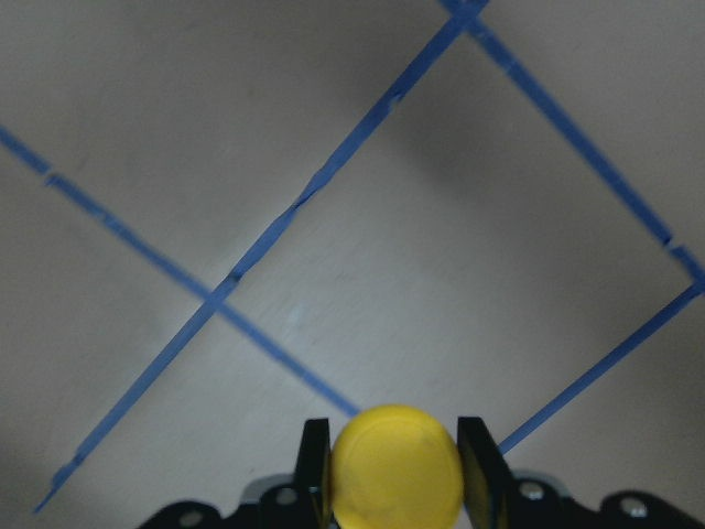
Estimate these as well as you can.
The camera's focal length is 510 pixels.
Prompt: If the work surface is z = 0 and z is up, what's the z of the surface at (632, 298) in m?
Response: 0.000

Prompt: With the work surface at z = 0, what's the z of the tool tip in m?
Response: 0.197

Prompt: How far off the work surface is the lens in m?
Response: 0.328

